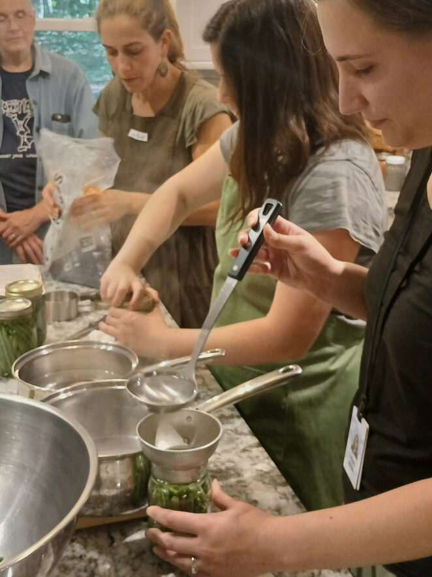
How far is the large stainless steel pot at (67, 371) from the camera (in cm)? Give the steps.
Opposite edges: (16, 383), (135, 354)
Actual size ≈ 21.8 cm
Size in pixels = √((135 − 16)² + (383 − 354)²) = 122 px
Focal length ≈ 640 px
Depth = focal length × actual size ÷ size in pixels = 640 × 21.8 ÷ 122 = 114.4 cm
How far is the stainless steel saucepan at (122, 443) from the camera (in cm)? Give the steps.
Opposite edges: (44, 400), (301, 372)
Actual size ≈ 36.7 cm
Size in pixels = √((301 − 44)² + (400 − 372)²) = 259 px
Depth = focal length × actual size ÷ size in pixels = 640 × 36.7 ÷ 259 = 90.7 cm
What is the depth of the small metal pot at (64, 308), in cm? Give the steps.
Opposite edges: (45, 306), (78, 306)
Actual size ≈ 7.6 cm
Size in pixels = 78 − 45 = 33 px
Depth = focal length × actual size ÷ size in pixels = 640 × 7.6 ÷ 33 = 147.4 cm
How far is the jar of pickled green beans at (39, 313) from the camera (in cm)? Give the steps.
Opposite edges: (7, 284), (44, 342)
Actual size ≈ 13.3 cm
Size in pixels = √((44 − 7)² + (342 − 284)²) = 69 px
Depth = focal length × actual size ÷ size in pixels = 640 × 13.3 ÷ 69 = 123.4 cm
